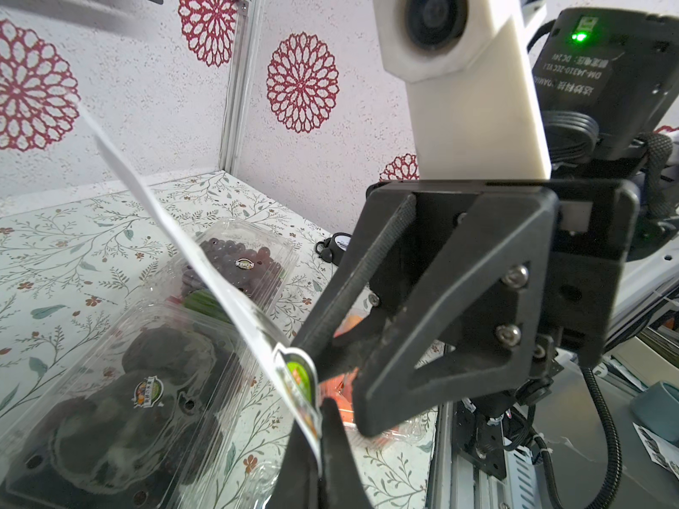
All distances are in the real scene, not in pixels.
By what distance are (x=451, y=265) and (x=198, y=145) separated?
0.82 metres

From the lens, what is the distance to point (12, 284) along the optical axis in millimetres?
336

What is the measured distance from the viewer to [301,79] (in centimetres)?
70.5

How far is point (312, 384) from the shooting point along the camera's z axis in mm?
83

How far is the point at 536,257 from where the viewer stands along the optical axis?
0.319 ft

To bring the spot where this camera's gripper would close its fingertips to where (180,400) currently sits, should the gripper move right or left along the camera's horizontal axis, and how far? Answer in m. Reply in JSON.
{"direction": "left", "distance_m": 0.130}

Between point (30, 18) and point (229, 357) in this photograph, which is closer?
point (229, 357)

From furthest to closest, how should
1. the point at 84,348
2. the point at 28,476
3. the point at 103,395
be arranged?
the point at 84,348 → the point at 103,395 → the point at 28,476

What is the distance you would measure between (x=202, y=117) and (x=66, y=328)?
57.3 centimetres

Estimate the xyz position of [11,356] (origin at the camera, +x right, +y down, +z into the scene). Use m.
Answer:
(-0.347, 0.101, 0.280)

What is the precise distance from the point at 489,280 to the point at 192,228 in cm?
57.9

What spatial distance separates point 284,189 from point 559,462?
0.78 metres

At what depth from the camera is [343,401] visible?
320 mm

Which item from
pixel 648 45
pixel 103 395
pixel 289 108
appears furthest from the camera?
pixel 289 108

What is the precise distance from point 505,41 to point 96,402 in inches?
13.01

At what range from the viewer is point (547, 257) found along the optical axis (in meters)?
0.10

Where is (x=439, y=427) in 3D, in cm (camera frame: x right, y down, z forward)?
(13.7, 22.6, 40.6)

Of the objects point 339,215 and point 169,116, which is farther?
point 339,215

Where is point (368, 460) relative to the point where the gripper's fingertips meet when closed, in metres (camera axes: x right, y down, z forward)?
(0.038, 0.175, 0.239)

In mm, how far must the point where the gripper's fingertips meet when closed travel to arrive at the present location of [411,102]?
121

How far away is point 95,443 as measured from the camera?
0.660ft

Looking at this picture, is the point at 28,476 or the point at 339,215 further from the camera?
the point at 339,215

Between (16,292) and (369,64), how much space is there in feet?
2.33

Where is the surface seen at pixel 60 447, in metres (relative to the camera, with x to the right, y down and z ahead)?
(-0.198, 0.129, 0.192)

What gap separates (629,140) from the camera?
134mm

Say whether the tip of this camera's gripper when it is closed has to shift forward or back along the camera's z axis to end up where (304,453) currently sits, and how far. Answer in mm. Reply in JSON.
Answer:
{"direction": "back", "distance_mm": 28}

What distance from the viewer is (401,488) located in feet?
1.07
